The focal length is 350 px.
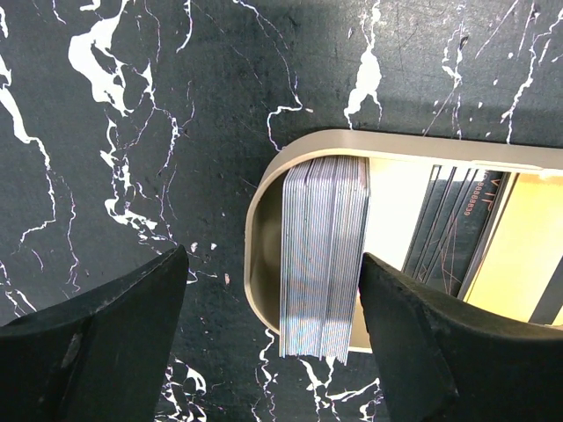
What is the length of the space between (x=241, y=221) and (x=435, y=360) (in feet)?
0.435

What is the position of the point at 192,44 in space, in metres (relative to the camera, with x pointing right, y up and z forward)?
(-0.037, 0.076, 0.155)

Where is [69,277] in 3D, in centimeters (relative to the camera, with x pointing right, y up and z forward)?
(-13.5, -4.2, 22.4)

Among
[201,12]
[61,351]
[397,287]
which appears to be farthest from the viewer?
[201,12]

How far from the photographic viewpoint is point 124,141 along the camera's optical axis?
178 mm

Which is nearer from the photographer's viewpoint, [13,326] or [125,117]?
[13,326]

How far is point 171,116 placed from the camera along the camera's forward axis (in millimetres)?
170

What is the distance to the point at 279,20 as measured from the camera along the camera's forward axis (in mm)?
147

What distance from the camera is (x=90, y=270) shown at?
219 mm

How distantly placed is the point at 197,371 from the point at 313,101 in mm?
207

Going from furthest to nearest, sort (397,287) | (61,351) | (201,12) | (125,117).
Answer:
(125,117) → (201,12) → (397,287) → (61,351)

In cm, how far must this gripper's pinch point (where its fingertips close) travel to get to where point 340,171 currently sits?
5.0

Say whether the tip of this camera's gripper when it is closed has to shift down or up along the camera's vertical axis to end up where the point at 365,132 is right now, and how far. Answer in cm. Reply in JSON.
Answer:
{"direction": "up", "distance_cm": 5.5}

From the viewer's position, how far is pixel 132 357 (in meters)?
0.093

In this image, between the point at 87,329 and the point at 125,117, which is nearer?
the point at 87,329

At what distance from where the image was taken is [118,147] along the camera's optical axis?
0.591 ft

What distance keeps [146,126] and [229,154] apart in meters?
0.044

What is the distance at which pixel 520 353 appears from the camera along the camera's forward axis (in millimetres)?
49

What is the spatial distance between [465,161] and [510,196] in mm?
52

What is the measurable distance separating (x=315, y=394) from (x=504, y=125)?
21.3 centimetres

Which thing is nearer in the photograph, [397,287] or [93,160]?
[397,287]

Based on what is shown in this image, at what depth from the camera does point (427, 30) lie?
0.144 m

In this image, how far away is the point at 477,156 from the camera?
0.130 metres

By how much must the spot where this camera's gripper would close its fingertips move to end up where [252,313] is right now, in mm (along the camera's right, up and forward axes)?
(-13, -46, 73)

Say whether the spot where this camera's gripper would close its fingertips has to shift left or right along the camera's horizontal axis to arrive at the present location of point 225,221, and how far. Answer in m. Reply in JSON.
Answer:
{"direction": "left", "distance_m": 0.026}

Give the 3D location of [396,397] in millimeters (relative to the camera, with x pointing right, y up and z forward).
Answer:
(35, -54, 99)

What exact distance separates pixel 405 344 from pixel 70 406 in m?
0.080
